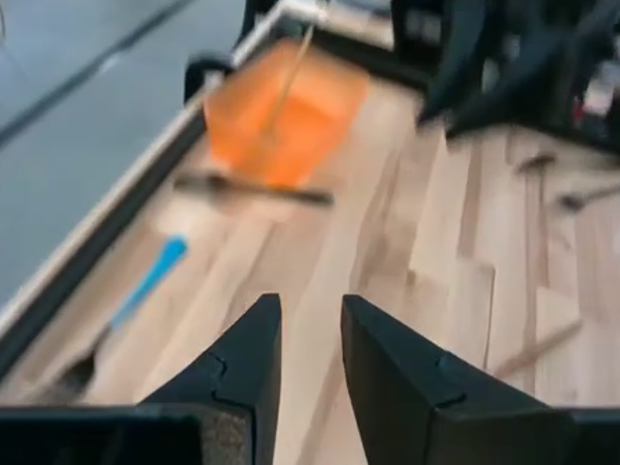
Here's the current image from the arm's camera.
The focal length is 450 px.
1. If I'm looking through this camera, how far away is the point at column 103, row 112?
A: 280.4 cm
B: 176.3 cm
B
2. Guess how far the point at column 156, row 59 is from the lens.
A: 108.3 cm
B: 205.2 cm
B
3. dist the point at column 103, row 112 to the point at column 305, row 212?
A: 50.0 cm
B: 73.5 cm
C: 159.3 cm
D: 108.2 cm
C
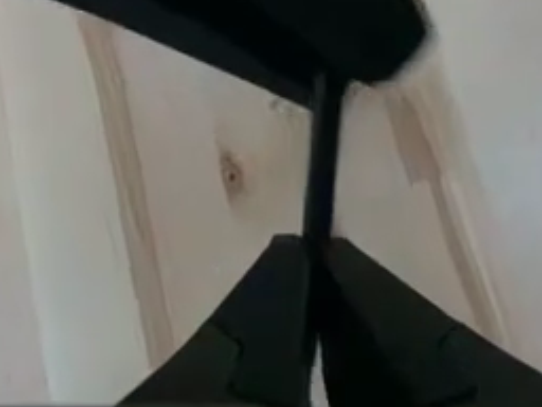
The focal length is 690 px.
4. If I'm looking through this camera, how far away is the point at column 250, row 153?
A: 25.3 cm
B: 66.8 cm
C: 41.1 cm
A
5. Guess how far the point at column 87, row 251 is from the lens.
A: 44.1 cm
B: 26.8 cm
B
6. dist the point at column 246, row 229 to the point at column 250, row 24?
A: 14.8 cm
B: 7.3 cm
A
